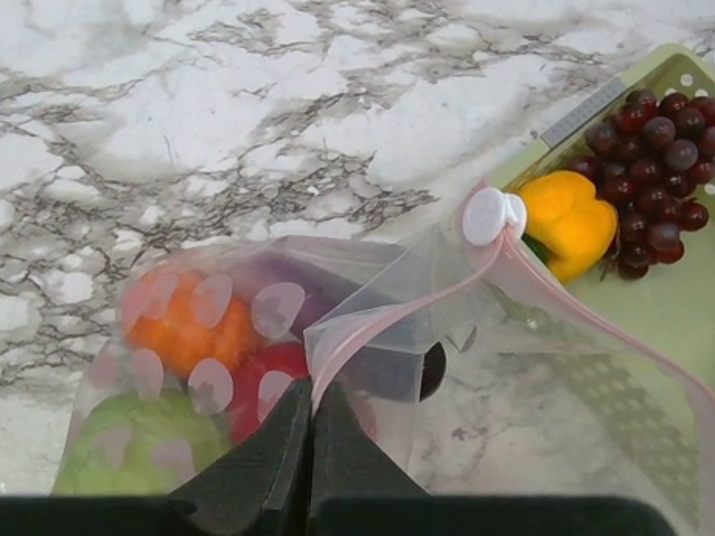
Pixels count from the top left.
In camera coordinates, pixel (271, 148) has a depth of forty-four centimetres.
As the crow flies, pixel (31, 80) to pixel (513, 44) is thirty-seven centimetres.
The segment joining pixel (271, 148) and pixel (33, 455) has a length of twenty-six centimetres.
